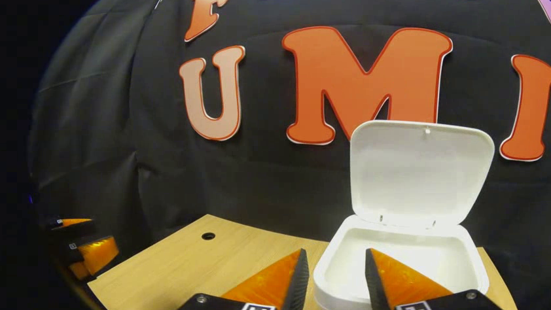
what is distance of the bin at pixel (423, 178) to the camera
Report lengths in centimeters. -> 22.6 centimeters
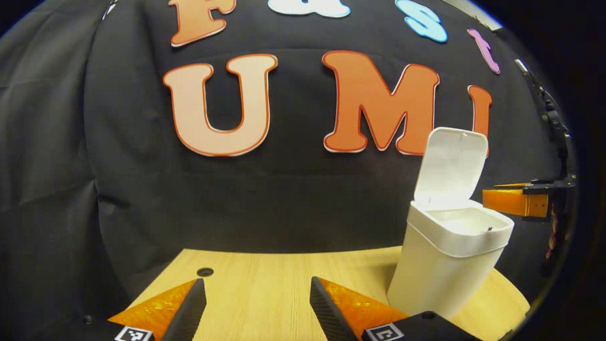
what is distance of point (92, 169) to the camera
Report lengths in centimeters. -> 49.2 centimeters
